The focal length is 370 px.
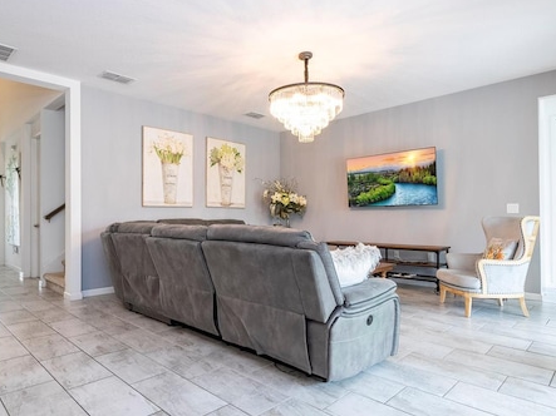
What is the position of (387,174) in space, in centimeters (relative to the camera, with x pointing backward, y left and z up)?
(-596, -167, 52)

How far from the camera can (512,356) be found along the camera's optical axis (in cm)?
296

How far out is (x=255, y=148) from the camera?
702cm

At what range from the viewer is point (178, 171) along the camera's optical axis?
563 cm

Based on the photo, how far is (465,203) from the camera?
5.36 m

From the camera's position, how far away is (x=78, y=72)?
4.17 m

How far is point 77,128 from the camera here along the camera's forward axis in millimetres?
4465

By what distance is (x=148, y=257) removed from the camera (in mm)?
3389

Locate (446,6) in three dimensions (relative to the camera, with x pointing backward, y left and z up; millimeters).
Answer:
(-3123, -1330, 1617)

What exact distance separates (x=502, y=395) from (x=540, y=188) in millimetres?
3391

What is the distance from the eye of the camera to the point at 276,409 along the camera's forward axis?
203 centimetres

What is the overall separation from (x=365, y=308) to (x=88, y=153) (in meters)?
3.99

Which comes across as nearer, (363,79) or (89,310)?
(89,310)

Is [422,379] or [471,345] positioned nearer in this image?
[422,379]

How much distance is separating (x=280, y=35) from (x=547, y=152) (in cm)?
430

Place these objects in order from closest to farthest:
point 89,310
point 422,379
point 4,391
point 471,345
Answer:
point 4,391, point 422,379, point 471,345, point 89,310

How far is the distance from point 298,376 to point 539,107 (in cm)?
449

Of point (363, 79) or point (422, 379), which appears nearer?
point (422, 379)

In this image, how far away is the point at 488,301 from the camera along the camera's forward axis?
479 cm

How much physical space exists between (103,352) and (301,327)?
1594 mm

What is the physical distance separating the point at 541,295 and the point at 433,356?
2.86 metres

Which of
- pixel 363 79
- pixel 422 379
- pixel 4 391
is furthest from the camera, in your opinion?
pixel 363 79

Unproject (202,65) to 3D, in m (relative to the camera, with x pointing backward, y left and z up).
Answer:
(-4.08, 0.86, 1.60)
